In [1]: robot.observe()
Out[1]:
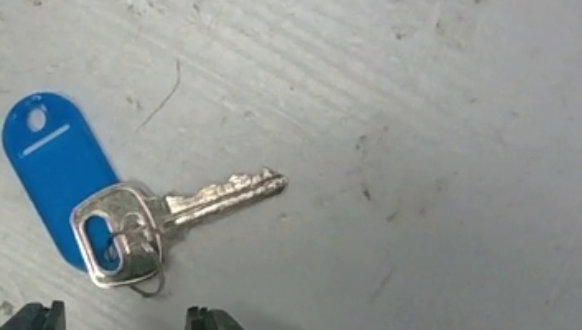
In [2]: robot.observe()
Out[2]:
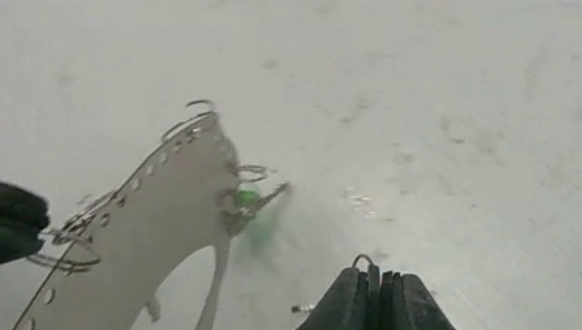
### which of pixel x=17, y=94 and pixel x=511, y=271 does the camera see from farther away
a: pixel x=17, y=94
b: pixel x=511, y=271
a

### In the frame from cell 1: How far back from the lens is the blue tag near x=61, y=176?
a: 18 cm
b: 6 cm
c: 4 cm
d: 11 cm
a

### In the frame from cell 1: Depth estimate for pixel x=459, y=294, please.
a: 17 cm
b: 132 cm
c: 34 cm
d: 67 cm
a

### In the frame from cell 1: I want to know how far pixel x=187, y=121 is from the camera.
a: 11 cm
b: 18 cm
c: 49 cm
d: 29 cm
b

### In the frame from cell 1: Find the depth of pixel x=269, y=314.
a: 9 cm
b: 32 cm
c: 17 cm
c

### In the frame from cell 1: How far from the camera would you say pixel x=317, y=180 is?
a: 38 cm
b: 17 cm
b

